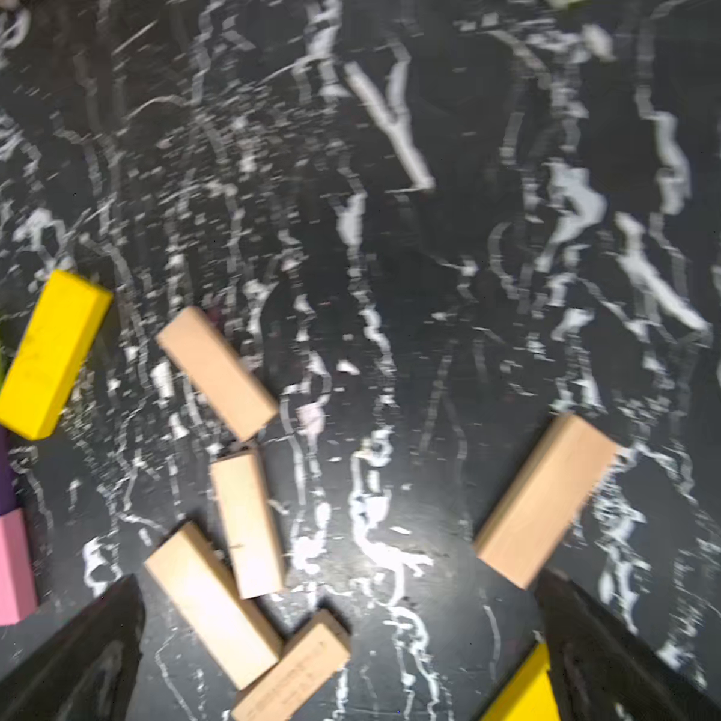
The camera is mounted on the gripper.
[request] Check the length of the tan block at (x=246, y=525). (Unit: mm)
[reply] approximately 77 millimeters
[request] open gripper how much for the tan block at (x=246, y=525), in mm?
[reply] approximately 30 millimeters
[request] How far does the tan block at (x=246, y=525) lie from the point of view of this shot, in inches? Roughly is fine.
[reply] approximately 9 inches
